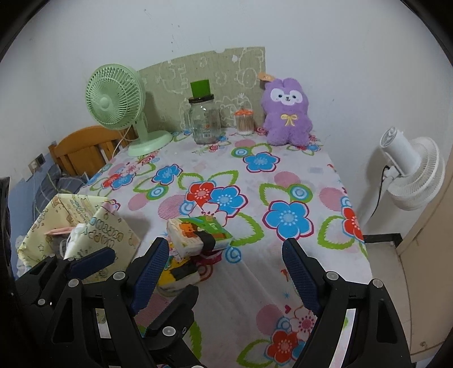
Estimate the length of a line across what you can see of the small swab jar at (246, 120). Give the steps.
Physical size ≈ 5.6 cm
Opposite edges: (235, 122), (254, 120)
Apparent size = √((254 - 235)² + (122 - 120)²) = 19 px
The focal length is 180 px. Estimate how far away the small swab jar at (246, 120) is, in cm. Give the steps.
Depth = focal length · physical size / apparent size = 180 · 5.6 / 19 = 53.1 cm
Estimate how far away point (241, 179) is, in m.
0.347
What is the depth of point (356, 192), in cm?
63.8
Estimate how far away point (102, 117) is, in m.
0.388
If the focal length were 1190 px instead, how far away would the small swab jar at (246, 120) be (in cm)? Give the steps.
Depth = focal length · physical size / apparent size = 1190 · 5.6 / 19 = 350.7 cm
